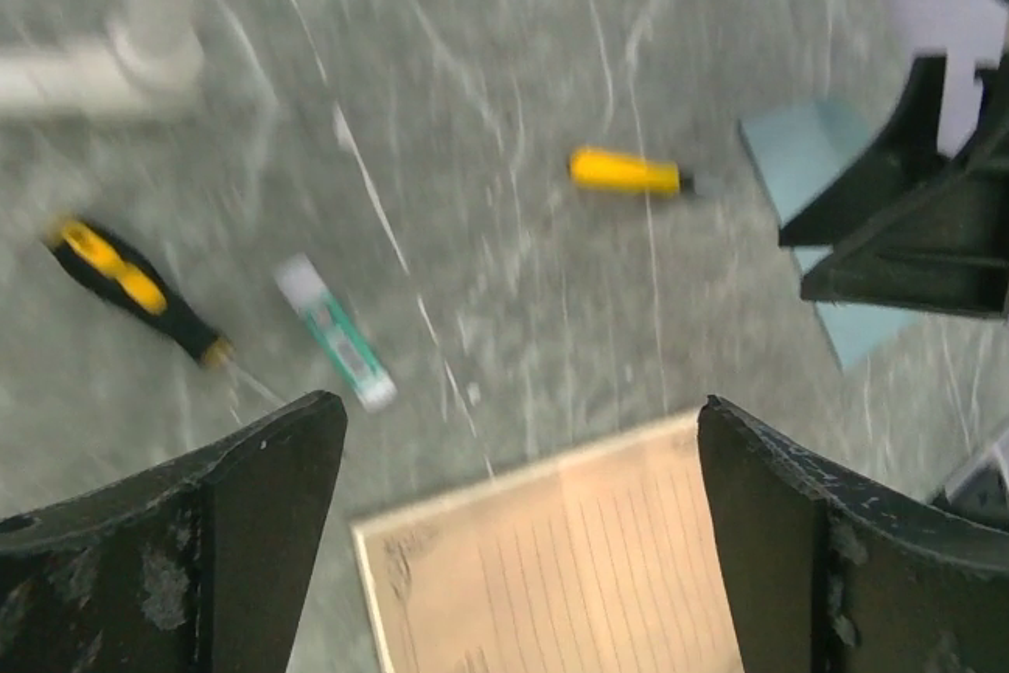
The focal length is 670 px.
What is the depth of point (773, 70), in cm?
58.0
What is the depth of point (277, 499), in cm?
11.3
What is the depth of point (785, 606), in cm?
9.4
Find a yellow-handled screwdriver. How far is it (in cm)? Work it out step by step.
Location: (104, 265)
Opposite edges: (128, 311), (156, 270)
Span in pixels = √((156 - 128)² + (311 - 270)²) = 50 px
Real span ≈ 2.2 cm
Distance = focal length · real span / span in pixels = 670 · 2.2 / 50 = 29.5 cm
